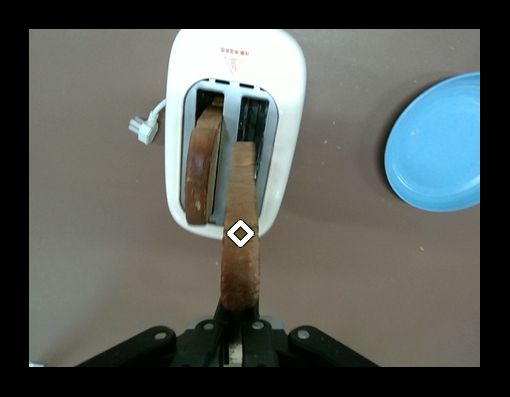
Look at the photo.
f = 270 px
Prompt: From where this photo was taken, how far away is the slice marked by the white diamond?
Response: 13.2 cm

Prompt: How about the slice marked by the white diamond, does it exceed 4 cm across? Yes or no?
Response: No

